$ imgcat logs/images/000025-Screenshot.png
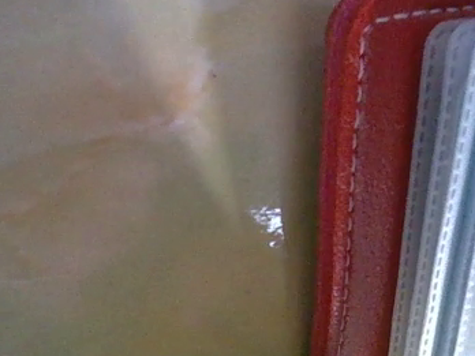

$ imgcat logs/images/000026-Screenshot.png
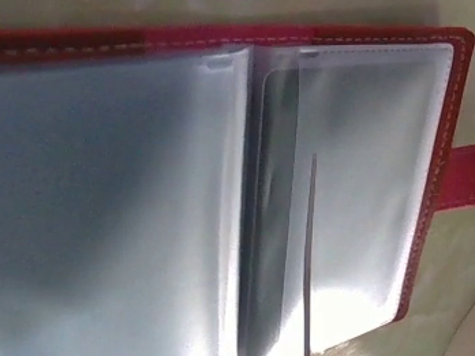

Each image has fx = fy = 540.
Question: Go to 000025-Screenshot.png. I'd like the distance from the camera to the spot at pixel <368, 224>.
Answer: The spot at pixel <368, 224> sits about 70 millimeters away.

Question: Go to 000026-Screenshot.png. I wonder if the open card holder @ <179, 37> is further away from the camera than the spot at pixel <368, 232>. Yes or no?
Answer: No

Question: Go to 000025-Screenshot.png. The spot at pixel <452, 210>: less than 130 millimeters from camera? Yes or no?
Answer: Yes

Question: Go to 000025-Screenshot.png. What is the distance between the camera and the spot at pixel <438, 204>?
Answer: Its depth is about 67 millimeters.

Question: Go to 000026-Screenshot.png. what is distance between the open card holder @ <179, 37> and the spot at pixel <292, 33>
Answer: Just about 30 millimeters.

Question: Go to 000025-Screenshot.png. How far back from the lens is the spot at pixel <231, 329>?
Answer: Approximately 76 millimeters.

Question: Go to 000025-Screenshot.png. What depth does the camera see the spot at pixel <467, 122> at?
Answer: Approximately 62 millimeters.

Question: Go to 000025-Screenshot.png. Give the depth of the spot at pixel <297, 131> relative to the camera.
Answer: 69 millimeters, roughly.

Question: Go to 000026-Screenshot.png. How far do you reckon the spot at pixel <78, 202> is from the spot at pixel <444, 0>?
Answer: It's about 118 millimeters.

